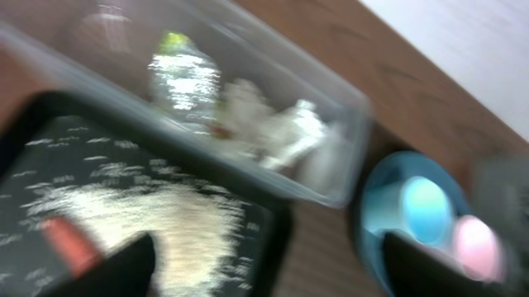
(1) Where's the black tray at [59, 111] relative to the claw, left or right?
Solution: left
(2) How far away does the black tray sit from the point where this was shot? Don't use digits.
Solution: twenty-five centimetres
